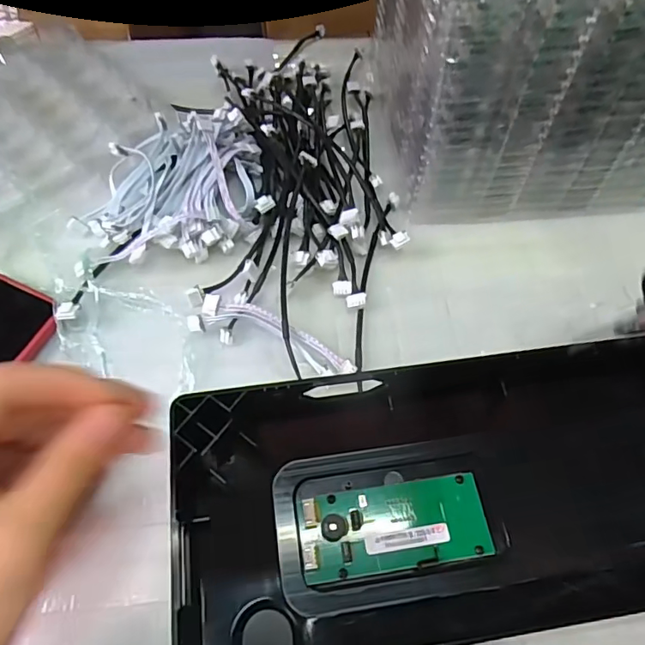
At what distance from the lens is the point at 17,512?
0.577 ft

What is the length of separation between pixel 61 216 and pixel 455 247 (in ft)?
1.02

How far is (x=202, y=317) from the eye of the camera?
1.176ft

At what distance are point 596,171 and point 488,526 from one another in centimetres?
28.6

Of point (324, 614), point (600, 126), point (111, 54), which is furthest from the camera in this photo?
point (111, 54)

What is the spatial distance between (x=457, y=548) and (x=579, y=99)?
1.022 ft

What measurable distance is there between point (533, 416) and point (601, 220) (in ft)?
0.68

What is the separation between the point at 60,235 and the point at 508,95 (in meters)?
0.34

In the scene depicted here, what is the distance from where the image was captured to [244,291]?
381 millimetres

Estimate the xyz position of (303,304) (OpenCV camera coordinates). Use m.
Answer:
(-0.015, -0.014, 0.393)

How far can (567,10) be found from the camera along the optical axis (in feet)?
1.02

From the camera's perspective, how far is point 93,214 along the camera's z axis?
406 mm

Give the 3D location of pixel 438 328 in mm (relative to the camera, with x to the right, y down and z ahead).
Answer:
(85, 5, 381)

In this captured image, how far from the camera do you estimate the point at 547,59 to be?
322 millimetres

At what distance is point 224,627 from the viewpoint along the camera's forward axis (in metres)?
0.27

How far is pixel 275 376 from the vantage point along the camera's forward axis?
1.174 ft

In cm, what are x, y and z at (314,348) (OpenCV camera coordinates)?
(-0.6, 1.8, 36.2)

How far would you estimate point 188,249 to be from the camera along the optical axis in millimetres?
389

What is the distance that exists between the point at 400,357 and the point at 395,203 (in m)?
0.14

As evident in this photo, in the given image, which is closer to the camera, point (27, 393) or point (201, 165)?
point (27, 393)

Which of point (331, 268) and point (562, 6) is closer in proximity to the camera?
point (562, 6)

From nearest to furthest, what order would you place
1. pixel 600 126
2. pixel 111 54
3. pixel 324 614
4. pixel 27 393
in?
pixel 27 393, pixel 324 614, pixel 600 126, pixel 111 54

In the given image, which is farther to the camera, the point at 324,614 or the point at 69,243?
the point at 69,243
